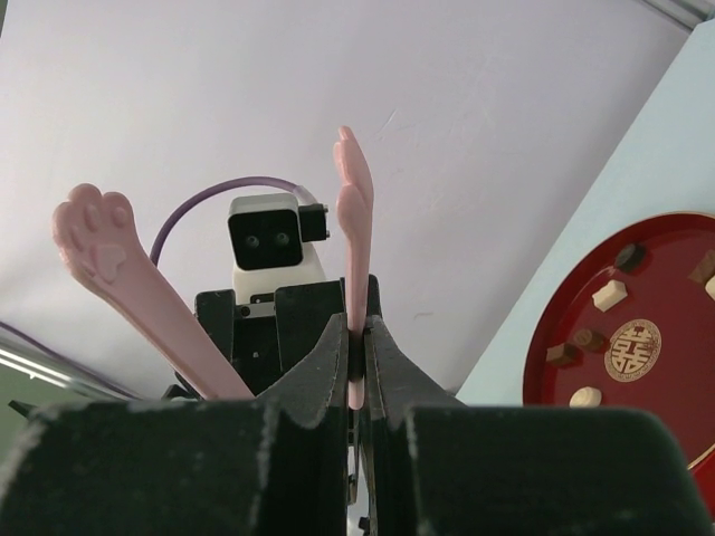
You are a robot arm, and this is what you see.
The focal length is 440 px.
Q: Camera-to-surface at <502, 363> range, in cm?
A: Its depth is about 70.0cm.
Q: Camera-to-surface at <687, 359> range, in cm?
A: Its depth is about 38.7cm.
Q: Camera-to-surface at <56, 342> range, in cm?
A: Its depth is about 84.3cm.
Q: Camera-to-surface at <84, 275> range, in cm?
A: Its depth is about 9.9cm.
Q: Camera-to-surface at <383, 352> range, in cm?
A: Its depth is about 10.3cm.
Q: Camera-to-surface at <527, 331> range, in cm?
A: Its depth is about 66.8cm.
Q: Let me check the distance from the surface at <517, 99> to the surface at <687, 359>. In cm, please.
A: Estimated: 46.2cm.
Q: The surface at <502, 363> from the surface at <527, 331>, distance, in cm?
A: My estimate is 7.1cm.
